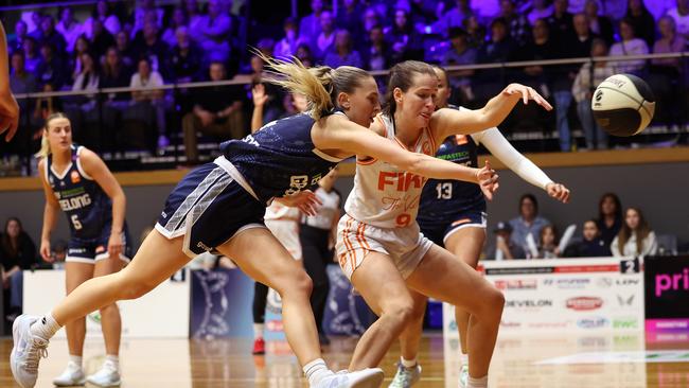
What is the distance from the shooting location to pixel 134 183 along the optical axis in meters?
13.9

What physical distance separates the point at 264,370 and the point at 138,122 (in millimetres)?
6429

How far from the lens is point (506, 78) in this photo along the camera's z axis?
12188mm

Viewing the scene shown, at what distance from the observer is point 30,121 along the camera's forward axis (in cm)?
1387

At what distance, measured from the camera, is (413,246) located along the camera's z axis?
4883 millimetres

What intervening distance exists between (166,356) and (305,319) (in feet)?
17.4

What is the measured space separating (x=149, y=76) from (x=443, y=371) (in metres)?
8.00

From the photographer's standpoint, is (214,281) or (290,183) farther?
(214,281)

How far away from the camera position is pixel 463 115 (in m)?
4.88

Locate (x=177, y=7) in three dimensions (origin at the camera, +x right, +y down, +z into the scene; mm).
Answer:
(-2433, -2711, 15242)

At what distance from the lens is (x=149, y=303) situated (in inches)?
477

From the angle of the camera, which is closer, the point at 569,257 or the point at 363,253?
the point at 363,253

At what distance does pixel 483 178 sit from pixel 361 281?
1000mm

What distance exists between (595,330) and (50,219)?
18.9ft

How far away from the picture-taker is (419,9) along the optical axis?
13.8 m

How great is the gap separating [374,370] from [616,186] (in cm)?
906

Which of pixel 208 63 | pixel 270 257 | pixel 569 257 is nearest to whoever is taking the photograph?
pixel 270 257

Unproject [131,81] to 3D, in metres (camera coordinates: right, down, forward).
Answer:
(-2.87, -1.52, 14.11)

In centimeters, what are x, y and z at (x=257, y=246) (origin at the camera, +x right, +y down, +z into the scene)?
(-38, 23, 460)

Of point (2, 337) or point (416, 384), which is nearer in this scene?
point (416, 384)

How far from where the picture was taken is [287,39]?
14055 millimetres

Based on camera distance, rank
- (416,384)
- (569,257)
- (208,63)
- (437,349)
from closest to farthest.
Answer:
(416,384) → (437,349) → (569,257) → (208,63)

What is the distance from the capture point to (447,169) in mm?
4109
